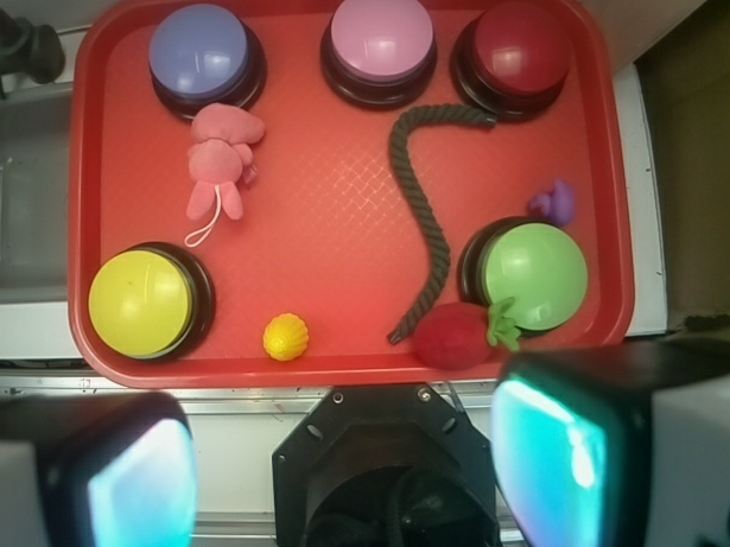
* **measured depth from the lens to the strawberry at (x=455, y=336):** 248mm.
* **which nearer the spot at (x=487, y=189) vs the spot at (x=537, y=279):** The spot at (x=537, y=279).
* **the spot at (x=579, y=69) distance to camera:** 310mm.
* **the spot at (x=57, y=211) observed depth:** 288mm.
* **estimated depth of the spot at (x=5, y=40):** 253mm.
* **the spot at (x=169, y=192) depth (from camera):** 287mm.
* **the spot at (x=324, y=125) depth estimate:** 295mm.
